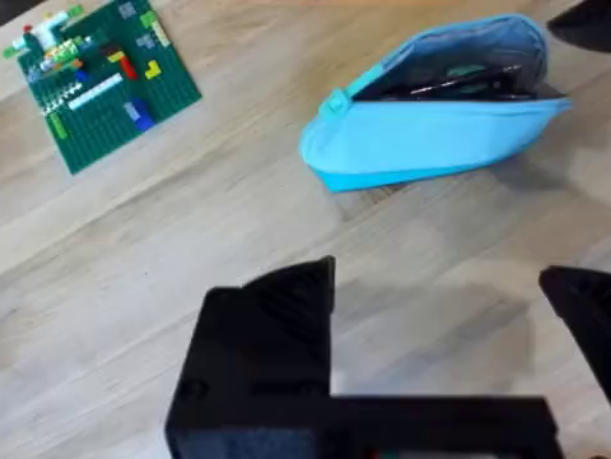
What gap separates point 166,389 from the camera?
45.2cm

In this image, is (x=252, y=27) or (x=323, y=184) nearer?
(x=323, y=184)

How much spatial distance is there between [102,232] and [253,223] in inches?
6.29

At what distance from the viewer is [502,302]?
0.416 meters

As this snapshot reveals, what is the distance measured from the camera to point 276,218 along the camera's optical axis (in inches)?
18.34

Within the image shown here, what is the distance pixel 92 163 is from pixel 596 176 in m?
0.508

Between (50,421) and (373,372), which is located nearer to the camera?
(373,372)

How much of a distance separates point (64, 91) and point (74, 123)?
4.0 cm

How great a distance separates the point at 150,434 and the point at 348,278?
23.7cm

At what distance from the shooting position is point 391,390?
1.373ft

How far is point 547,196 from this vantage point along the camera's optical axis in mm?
426

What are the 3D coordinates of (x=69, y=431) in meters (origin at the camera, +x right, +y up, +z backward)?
(-0.227, -0.194, -0.461)

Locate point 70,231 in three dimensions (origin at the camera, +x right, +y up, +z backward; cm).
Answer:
(-24.3, -0.2, -50.0)

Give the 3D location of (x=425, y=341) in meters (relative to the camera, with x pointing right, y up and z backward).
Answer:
(0.111, -0.103, -0.421)

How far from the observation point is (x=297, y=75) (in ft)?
1.610

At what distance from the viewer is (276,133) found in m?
0.483

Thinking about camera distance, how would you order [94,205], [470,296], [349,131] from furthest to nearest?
[94,205] → [470,296] → [349,131]

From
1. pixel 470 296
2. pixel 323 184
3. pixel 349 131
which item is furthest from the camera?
pixel 323 184

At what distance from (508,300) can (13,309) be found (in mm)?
491

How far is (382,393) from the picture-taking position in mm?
419

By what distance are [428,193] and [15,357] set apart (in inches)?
17.42

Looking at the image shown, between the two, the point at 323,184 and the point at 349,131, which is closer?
the point at 349,131

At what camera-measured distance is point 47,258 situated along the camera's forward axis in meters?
0.499
